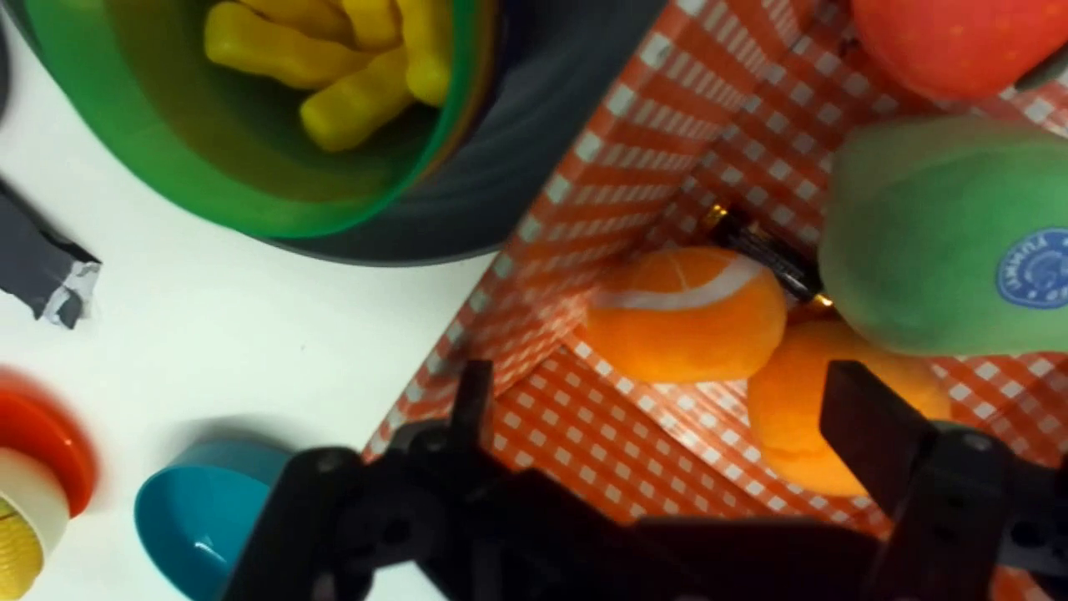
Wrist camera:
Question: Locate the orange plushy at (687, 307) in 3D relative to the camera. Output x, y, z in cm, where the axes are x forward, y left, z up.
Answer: (17.7, -4.4, -0.2)

